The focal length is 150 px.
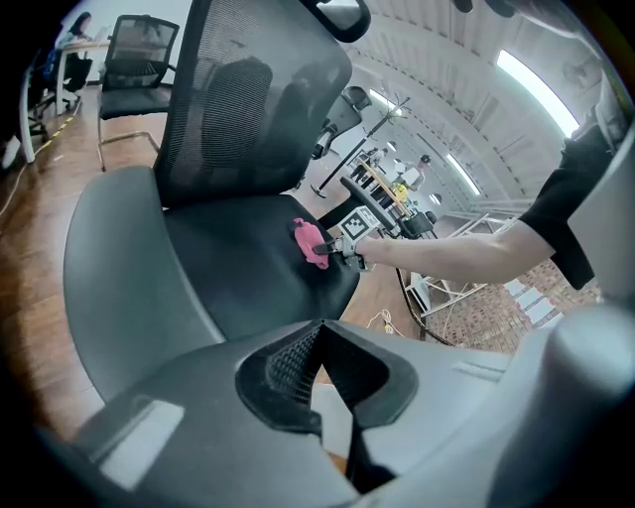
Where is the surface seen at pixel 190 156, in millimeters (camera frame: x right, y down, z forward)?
(-228, -170, 191)

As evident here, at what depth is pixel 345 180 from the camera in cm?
38.9

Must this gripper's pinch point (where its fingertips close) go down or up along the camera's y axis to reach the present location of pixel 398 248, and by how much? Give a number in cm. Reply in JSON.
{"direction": "up", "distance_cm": 6.0}

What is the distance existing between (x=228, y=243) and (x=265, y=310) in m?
0.160

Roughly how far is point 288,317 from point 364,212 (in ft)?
0.949

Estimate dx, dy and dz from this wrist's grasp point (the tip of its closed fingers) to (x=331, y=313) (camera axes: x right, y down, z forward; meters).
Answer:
(0.026, 0.095, 0.234)

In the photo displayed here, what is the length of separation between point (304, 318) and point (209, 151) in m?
0.381

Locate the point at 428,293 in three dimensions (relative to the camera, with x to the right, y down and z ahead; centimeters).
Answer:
(176.4, 66.9, 204.2)

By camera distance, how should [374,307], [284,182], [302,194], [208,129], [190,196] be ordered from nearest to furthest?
[208,129], [190,196], [284,182], [374,307], [302,194]

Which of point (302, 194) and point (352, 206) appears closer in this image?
point (352, 206)

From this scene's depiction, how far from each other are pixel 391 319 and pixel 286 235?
1.430 meters

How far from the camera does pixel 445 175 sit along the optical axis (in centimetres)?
307.5

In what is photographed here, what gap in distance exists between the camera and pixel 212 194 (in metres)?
0.297

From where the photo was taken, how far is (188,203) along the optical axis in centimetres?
26.9

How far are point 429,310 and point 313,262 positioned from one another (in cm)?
225.2

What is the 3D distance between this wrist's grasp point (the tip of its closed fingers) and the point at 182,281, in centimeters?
25.2

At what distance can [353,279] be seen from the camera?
0.449 metres

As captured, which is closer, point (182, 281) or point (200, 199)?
point (182, 281)

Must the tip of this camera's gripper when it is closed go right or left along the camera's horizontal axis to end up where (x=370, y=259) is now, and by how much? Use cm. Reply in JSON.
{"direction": "right", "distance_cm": 12.0}

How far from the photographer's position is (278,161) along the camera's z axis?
0.340 m

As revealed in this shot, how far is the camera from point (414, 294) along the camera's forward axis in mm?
1887

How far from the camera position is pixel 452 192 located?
316.1 centimetres

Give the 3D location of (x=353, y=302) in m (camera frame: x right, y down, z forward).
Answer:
(0.292, 0.414, 1.170)

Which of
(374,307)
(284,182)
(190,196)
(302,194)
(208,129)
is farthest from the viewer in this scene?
(302,194)

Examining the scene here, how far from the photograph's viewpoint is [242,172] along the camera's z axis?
29.9 centimetres

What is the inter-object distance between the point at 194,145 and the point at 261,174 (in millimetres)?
174

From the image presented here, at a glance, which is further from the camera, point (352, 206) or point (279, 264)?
point (352, 206)
